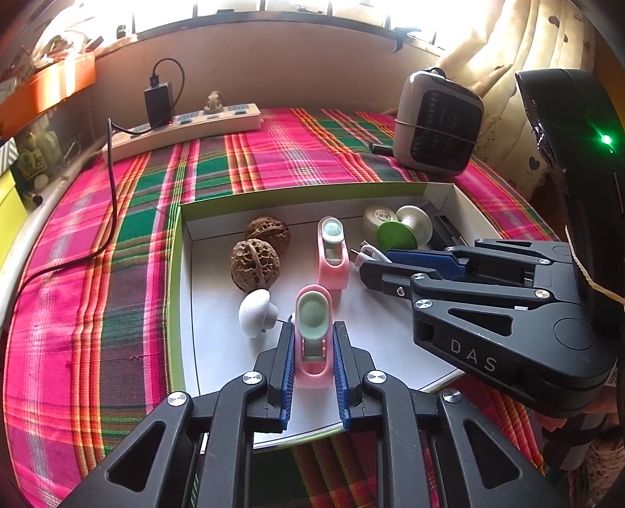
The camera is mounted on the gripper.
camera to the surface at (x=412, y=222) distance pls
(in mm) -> 166 millimetres
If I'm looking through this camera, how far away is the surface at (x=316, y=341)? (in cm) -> 10.5 centimetres
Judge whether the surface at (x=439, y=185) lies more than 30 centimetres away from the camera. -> no
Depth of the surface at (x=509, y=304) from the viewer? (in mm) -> 73 millimetres
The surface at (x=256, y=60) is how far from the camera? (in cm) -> 38.0 centimetres
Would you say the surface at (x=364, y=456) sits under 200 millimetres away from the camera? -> yes
